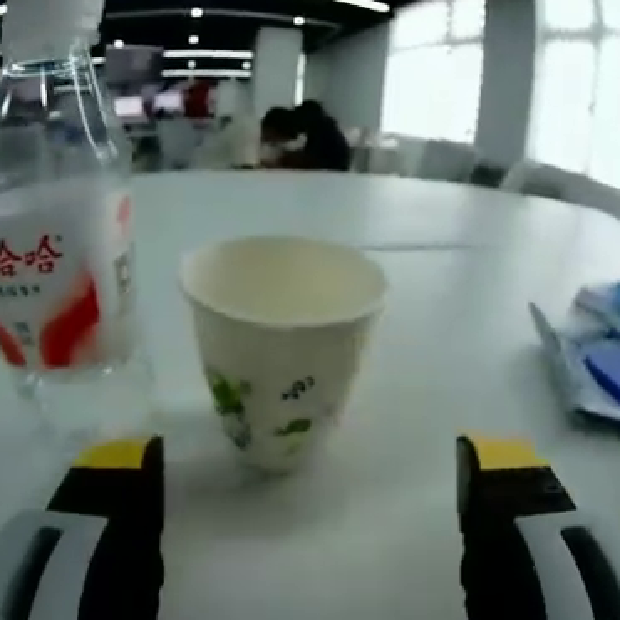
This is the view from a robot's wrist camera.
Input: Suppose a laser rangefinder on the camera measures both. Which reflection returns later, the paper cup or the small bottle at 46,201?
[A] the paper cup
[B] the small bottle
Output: A
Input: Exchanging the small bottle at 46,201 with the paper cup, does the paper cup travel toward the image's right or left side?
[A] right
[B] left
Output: B
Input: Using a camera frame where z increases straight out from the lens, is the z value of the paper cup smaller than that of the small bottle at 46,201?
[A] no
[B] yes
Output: A
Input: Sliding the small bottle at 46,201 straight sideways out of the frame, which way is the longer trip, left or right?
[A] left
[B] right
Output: B
